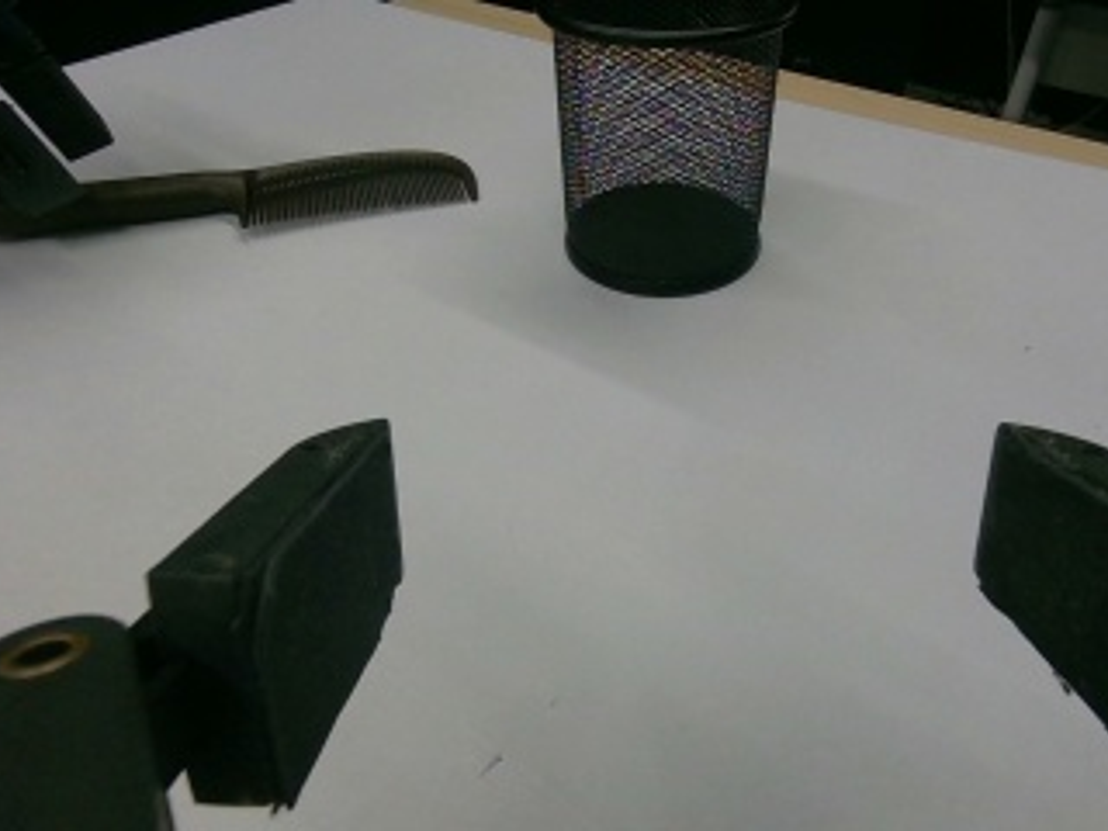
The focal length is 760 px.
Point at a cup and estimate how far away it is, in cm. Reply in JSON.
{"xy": [666, 60], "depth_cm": 23.3}
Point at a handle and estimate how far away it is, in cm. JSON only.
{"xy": [119, 202], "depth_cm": 33.0}
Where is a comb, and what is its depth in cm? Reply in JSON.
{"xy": [399, 181], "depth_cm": 35.2}
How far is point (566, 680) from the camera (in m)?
0.183
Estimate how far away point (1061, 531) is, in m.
0.080
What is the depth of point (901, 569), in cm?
20.5
